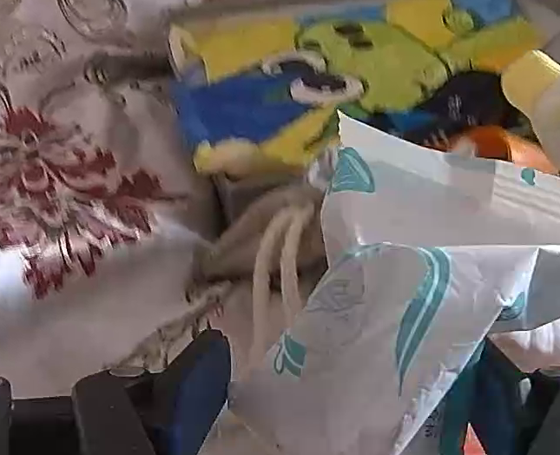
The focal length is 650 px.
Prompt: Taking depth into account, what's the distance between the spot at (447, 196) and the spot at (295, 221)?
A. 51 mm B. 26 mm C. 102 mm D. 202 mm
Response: C.

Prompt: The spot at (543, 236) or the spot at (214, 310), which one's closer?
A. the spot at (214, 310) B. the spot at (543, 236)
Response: B.

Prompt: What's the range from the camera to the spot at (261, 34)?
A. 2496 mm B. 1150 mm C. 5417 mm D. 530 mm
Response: D.

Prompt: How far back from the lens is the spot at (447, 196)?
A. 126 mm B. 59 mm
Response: A.

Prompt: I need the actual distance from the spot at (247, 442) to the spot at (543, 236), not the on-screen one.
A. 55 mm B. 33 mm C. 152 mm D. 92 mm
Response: C.

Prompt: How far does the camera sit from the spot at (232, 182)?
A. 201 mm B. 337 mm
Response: B.

